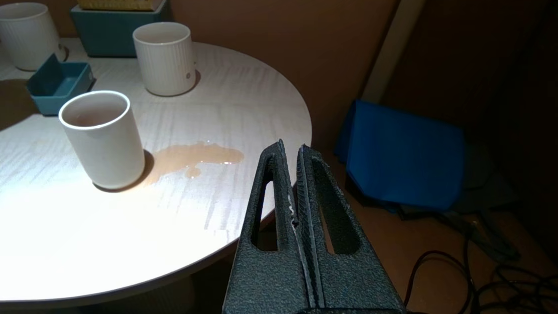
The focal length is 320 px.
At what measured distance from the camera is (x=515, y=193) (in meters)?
0.745

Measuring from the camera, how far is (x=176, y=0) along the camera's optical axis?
0.687m

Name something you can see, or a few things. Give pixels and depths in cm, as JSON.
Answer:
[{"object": "ribbed cup", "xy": [25, 32], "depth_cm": 54.4}]

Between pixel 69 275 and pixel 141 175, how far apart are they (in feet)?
0.474

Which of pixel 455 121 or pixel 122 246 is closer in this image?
pixel 122 246

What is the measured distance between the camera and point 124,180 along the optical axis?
378 mm

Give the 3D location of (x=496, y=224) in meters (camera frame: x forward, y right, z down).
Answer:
(0.730, 0.497, 0.154)

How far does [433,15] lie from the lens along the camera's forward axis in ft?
2.279

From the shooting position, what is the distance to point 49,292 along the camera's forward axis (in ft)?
0.931

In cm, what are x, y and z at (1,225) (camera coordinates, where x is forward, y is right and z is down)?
(33.7, -30.8, 7.5)

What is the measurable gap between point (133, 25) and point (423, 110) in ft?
2.320

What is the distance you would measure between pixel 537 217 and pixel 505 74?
33.1cm

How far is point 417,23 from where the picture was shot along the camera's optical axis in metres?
0.725

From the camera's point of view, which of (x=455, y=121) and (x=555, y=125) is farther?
(x=455, y=121)

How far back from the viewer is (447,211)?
735mm

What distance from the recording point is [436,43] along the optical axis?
2.370 ft

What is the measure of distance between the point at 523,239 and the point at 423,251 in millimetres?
241

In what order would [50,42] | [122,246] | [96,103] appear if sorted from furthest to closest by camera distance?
[50,42], [96,103], [122,246]
